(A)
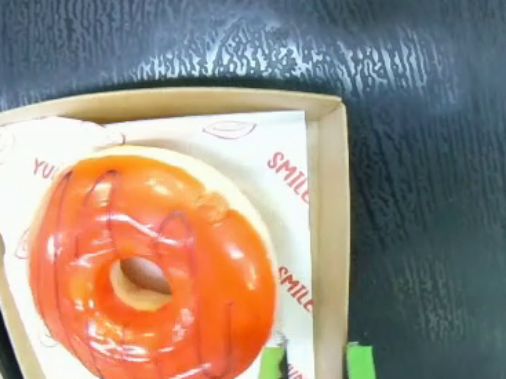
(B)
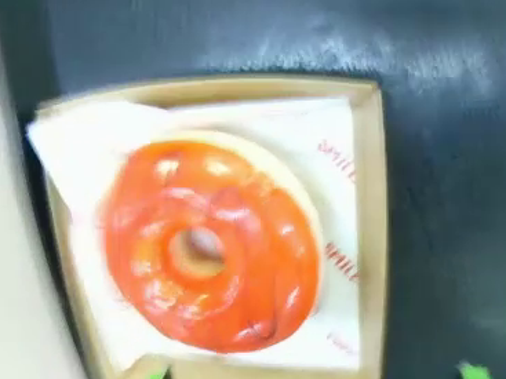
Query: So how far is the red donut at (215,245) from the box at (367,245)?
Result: Roughly 2.2 inches.
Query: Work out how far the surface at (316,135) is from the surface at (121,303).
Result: Somewhere around 4.3 inches.
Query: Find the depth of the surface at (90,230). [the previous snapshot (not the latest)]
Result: The depth is 5.7 inches.
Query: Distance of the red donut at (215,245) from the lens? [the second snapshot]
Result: 7.2 inches or so.
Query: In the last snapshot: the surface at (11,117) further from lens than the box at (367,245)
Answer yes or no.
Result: Yes.
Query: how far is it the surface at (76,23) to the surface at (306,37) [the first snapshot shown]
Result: I'd say 3.4 inches.
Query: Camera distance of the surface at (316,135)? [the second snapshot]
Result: Its depth is about 6.6 inches.
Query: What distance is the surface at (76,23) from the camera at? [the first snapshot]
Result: About 7.0 inches from the camera.
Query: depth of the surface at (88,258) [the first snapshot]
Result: Looks like 5.8 inches.
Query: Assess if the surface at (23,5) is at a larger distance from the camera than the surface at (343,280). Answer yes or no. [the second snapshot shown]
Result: Yes.
